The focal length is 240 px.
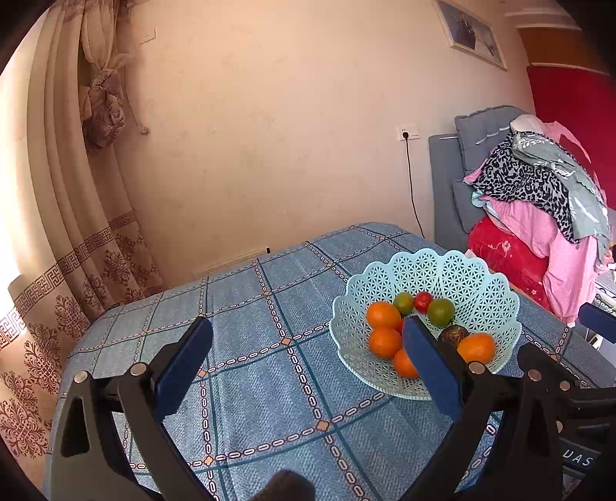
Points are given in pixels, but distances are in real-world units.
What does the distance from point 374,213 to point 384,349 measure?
119.0 centimetres

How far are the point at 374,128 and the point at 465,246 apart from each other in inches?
36.16

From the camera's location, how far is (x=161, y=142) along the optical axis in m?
0.86

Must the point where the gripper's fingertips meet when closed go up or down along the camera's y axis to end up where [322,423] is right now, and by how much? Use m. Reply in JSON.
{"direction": "down", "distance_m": 0.134}

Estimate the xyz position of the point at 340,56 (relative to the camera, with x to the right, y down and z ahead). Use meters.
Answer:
(0.189, -1.041, 0.931)

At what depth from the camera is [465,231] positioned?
49.00 inches

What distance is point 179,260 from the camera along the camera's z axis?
1.09 meters

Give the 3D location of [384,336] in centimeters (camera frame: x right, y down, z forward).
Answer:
(8.2, 8.7, 22.8)

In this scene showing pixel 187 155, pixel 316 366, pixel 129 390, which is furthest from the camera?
pixel 187 155

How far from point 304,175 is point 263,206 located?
254 millimetres

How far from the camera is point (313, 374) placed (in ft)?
0.81

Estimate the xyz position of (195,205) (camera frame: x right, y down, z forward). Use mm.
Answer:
(-522, -225, 1021)

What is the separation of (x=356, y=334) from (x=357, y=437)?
0.12 metres

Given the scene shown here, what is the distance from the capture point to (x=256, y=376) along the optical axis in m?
0.26

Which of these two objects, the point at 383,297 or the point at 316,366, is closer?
the point at 316,366

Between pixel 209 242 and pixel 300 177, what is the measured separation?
0.55 meters

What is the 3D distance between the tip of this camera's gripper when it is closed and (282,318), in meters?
0.22

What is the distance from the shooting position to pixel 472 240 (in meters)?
1.17

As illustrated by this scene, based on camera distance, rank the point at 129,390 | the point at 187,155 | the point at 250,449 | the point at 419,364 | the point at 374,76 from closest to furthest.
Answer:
1. the point at 129,390
2. the point at 419,364
3. the point at 250,449
4. the point at 187,155
5. the point at 374,76

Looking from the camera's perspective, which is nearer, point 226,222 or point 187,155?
point 187,155

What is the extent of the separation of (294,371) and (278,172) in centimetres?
99.1

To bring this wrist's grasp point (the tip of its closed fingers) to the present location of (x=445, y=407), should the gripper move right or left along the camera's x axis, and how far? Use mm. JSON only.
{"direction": "right", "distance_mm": 49}

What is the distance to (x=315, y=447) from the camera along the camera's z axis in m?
0.17

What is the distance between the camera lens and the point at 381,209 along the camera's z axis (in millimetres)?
1324

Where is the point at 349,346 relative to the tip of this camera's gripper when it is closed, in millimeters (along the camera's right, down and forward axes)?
(47, 64, 105)

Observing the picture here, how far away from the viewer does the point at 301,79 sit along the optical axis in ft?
3.09

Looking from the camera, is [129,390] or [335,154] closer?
[129,390]
